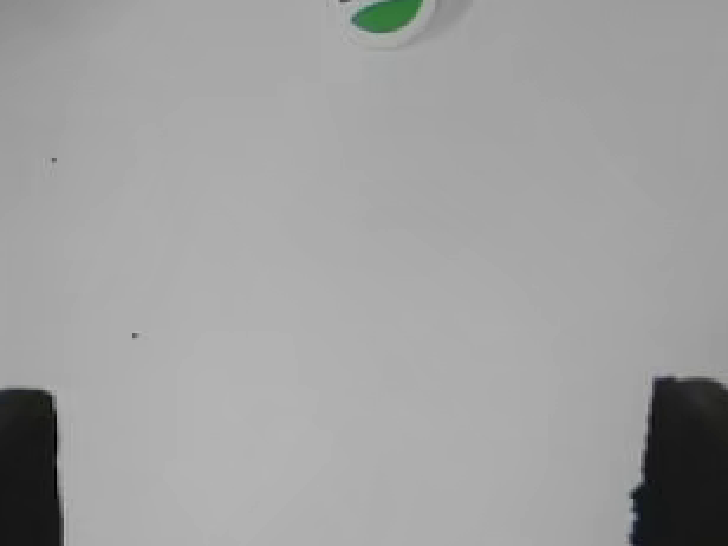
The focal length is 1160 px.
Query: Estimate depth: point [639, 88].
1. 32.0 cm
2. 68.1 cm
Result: 1
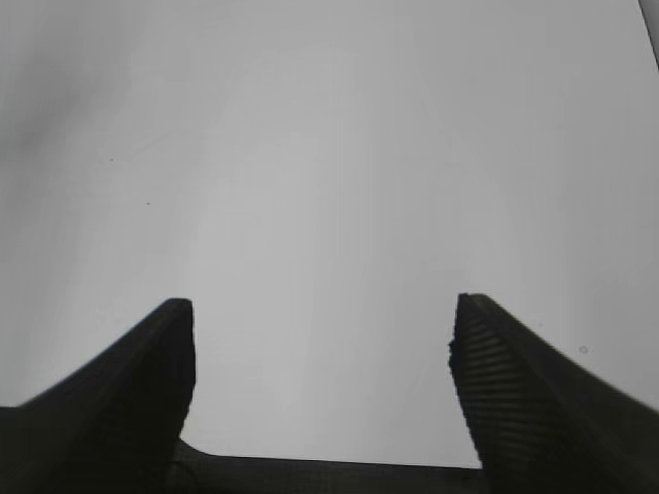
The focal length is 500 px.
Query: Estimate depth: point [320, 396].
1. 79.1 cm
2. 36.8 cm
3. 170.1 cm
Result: 2
